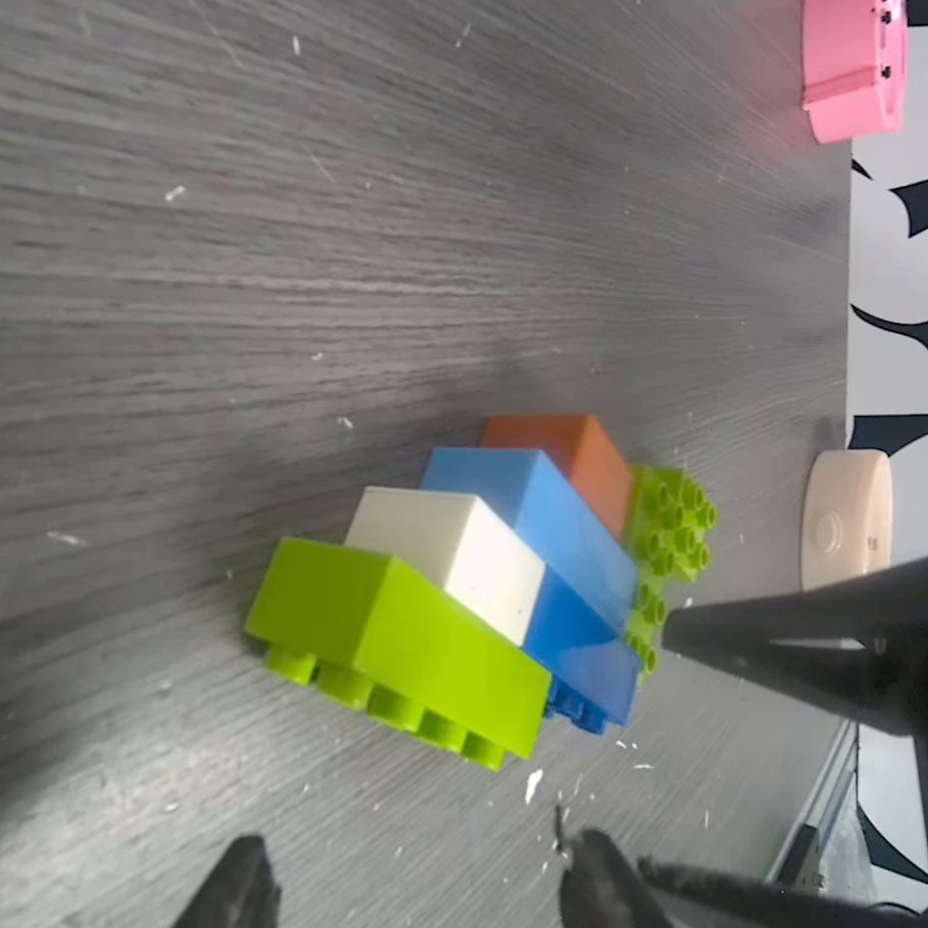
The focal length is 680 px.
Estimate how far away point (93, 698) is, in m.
0.108
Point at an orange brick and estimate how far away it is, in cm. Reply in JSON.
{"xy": [568, 435], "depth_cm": 16.2}
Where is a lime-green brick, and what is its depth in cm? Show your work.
Pixel: (366, 633)
Opposite edges: (374, 716), (433, 583)
Size in the image = √((433 − 374)² + (716 − 583)²) = 145 px
Real size ≈ 2.3 cm
Depth = focal length × real size / size in the image = 680 × 2.3 / 145 = 10.8 cm
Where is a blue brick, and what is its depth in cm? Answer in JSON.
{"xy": [521, 482], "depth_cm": 13.9}
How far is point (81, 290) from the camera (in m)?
0.104
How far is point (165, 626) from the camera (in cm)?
11.6
